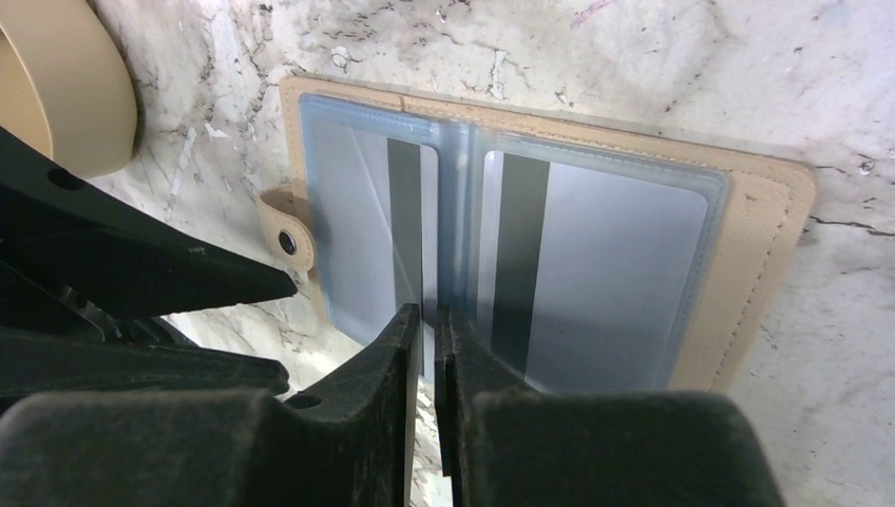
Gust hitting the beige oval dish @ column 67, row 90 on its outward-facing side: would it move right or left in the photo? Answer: right
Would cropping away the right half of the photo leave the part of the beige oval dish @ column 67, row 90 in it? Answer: yes
